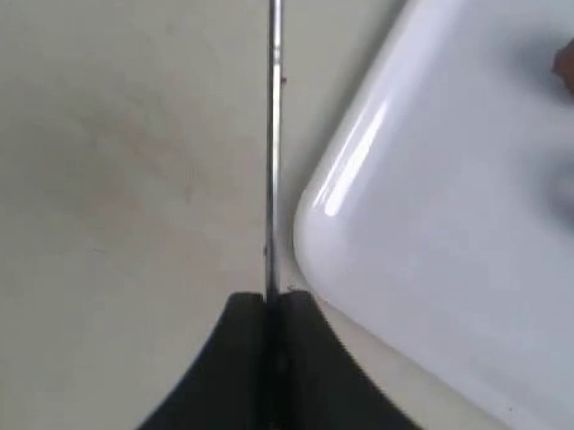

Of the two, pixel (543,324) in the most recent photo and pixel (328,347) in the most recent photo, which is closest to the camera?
Closer: pixel (328,347) in the most recent photo

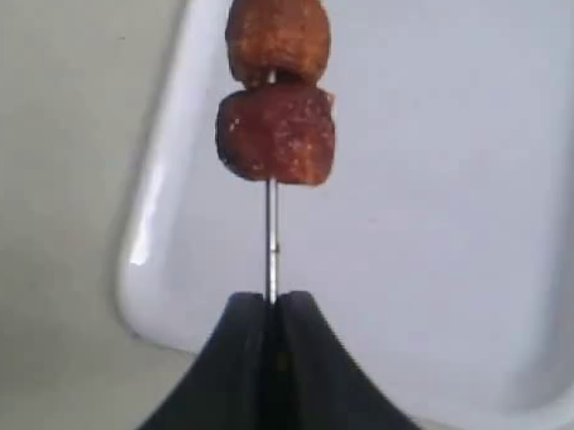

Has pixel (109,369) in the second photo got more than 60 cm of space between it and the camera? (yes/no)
no

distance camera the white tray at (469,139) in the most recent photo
About 22.0 cm.

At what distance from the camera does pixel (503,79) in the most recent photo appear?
It's roughly 21.9 cm from the lens.

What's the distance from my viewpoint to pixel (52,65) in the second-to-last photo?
Roughly 36.8 cm.

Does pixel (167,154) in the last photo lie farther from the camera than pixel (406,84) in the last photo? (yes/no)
yes

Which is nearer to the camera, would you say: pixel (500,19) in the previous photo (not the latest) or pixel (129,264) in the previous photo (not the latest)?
Pixel (500,19) in the previous photo (not the latest).

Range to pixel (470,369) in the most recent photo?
Depth: 20.6 cm.

